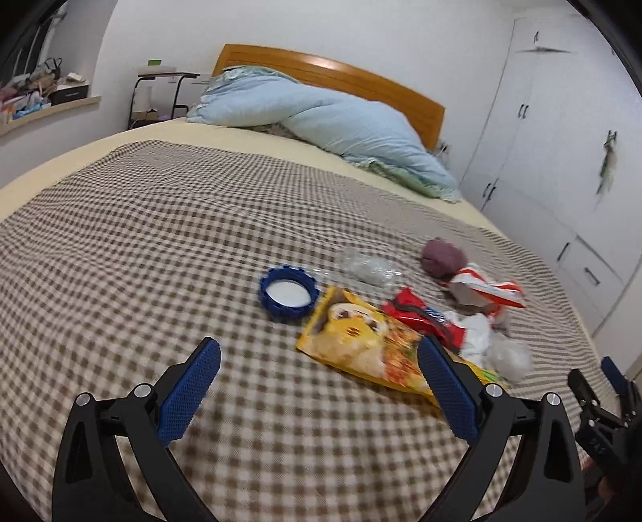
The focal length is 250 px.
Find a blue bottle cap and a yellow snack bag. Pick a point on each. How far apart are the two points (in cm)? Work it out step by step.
Blue bottle cap: at (288, 293), depth ≈ 21.8 cm
Yellow snack bag: at (361, 345), depth ≈ 18.4 cm
Gap across the image ≈ 7.1 cm
Depth gap = 21.8 - 18.4 = 3.4 cm
Total distance = sqrt(gap across the image^2 + depth gap^2) = sqrt(7.1^2 + 3.4^2) = 7.9 cm
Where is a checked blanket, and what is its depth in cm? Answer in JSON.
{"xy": [141, 240], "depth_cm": 22.6}
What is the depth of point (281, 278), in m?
0.23
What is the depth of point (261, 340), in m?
0.18
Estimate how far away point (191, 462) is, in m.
0.09
